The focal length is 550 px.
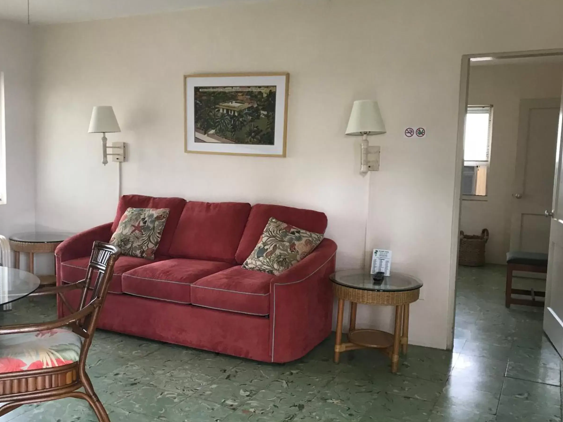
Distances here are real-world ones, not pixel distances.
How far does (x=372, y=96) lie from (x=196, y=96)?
4.81 ft

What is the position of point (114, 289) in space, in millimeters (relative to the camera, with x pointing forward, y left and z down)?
(3832, 1179, 551)

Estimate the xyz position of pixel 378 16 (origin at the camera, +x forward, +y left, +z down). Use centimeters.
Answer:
(390, -68, -136)

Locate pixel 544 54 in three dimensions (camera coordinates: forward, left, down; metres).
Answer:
(3.51, -1.63, -0.97)

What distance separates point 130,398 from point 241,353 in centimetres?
79

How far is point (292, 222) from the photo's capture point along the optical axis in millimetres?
4007

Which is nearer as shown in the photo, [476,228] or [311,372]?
[311,372]

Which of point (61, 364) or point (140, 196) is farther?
point (140, 196)

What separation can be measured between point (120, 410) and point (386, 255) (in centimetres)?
194

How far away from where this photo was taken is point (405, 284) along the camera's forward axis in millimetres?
3480

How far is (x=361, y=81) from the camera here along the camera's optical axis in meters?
3.98

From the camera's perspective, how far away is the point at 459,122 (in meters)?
3.74

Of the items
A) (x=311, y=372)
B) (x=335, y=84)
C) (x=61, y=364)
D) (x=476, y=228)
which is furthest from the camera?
(x=476, y=228)

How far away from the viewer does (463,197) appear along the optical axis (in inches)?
284

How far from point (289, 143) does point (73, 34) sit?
2364mm

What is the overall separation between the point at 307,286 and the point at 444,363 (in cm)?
103

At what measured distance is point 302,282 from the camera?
3397 millimetres

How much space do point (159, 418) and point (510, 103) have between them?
570 cm

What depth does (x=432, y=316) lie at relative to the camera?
3.89 metres

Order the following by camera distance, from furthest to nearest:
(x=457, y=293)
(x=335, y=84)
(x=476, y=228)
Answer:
(x=476, y=228), (x=457, y=293), (x=335, y=84)

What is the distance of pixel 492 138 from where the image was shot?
6.87 metres

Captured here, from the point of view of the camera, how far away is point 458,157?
3.76m
